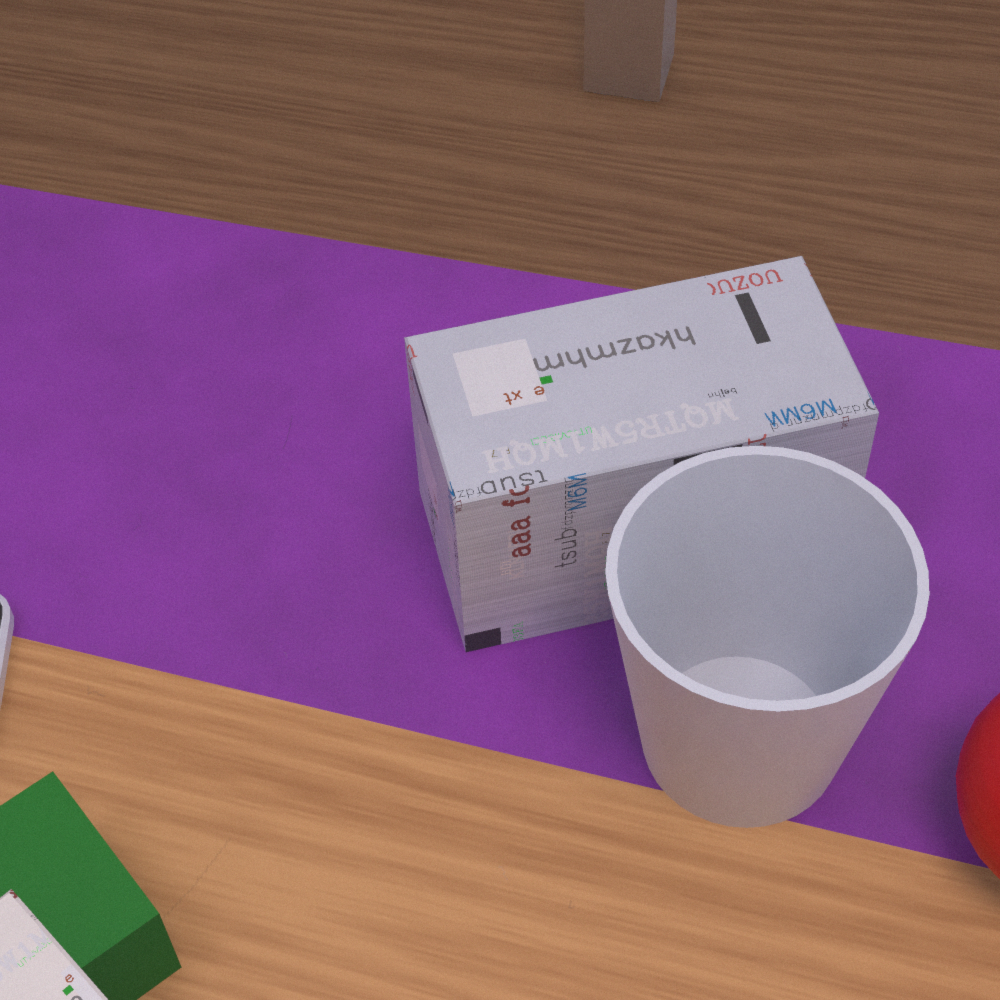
(1) Depth of the cup seen at (761, 622) from the viewer? Tell me briefly.
Solution: From the viewpoint of this photo, the cup seen at (761, 622) is 54.8 centimetres away.
(2) Camera-to-pixel (756, 583) range? Tell me briefly.
Solution: The camera sees pixel (756, 583) at a depth of 53.7 centimetres.
(3) What's the camera's distance to the box seen at (609, 423)? Tell me briefly.
Solution: Seen from the camera, the box seen at (609, 423) lies at a depth of 52.3 centimetres.
